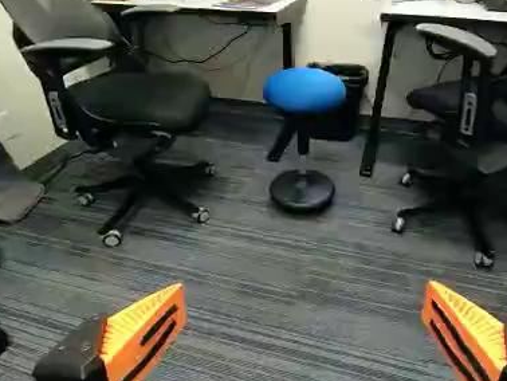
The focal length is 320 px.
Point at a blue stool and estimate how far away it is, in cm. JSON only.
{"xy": [306, 91], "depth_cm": 114.3}
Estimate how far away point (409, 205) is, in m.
1.58
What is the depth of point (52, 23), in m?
1.05
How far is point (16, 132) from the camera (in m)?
1.63
